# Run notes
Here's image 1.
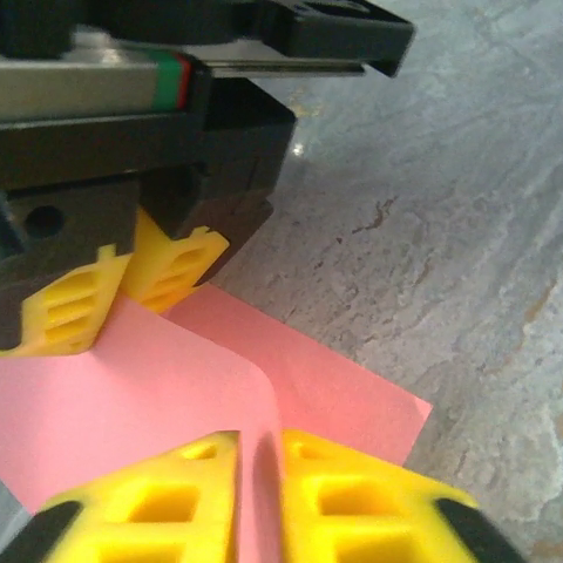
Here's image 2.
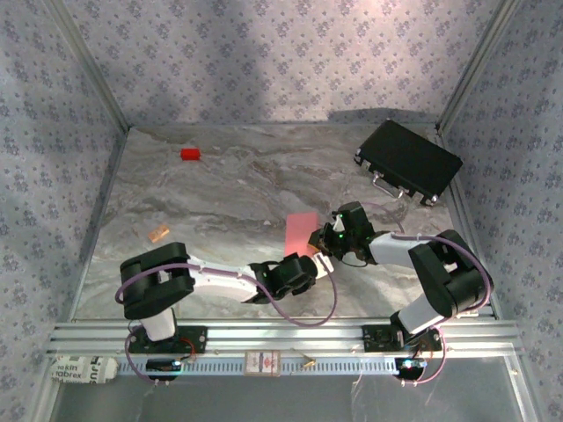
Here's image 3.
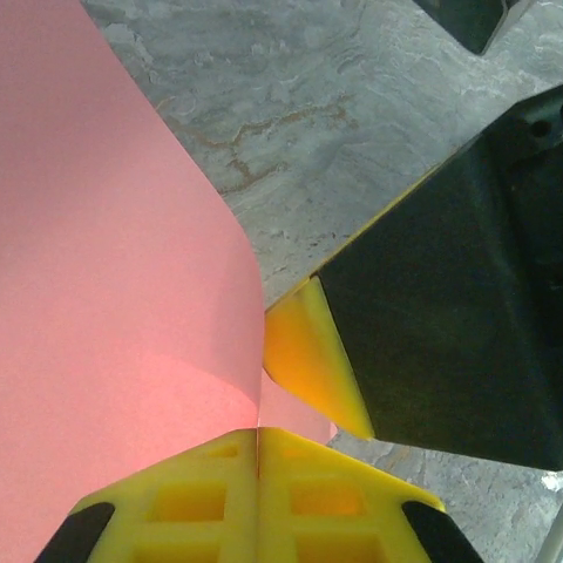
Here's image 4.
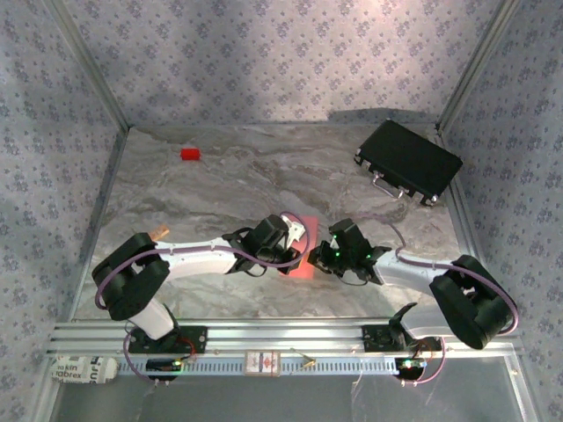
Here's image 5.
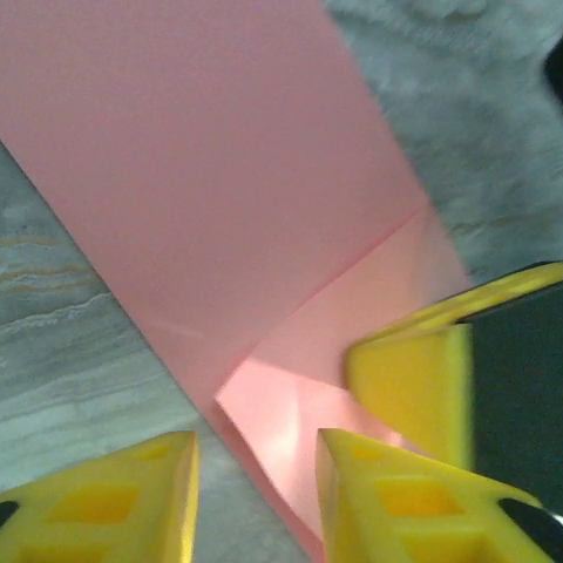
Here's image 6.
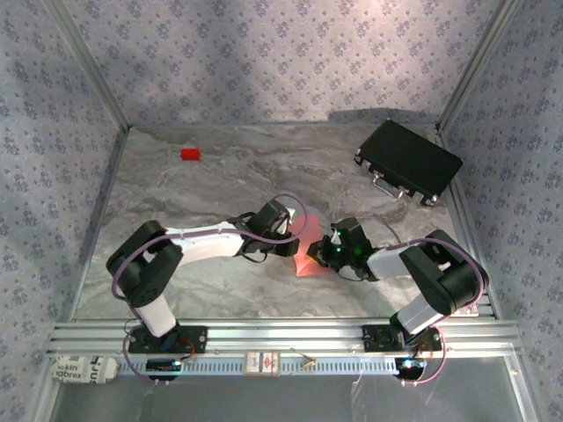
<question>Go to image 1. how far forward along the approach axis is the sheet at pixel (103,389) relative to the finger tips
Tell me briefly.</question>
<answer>1.5 inches ahead.</answer>
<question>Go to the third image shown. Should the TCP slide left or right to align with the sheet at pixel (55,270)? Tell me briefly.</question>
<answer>From what I can see, left.</answer>
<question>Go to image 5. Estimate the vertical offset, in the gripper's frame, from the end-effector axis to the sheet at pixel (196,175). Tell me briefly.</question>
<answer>1.8 inches up in the tool frame.</answer>
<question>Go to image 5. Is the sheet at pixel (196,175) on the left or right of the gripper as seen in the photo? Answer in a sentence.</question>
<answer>The answer is left.</answer>
